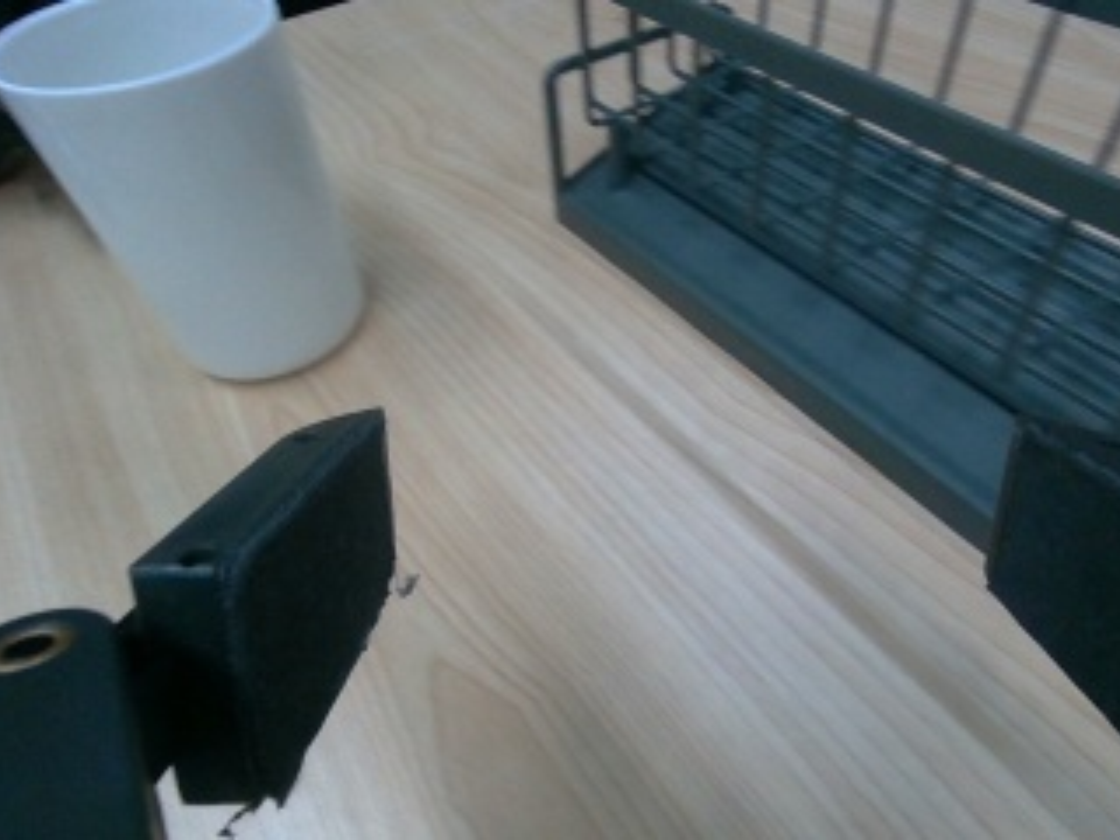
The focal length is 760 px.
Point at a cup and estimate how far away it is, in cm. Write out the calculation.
Position in the image: (183, 187)
Edges: (98, 240), (300, 96)
Span in pixels = √((300 − 98)² + (240 − 96)²) = 248 px
Real span ≈ 7.0 cm
Distance from the camera = focal length × real span / span in pixels = 760 × 7.0 / 248 = 21.5 cm
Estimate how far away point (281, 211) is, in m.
0.218
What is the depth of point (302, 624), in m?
0.072
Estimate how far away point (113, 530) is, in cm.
21.6
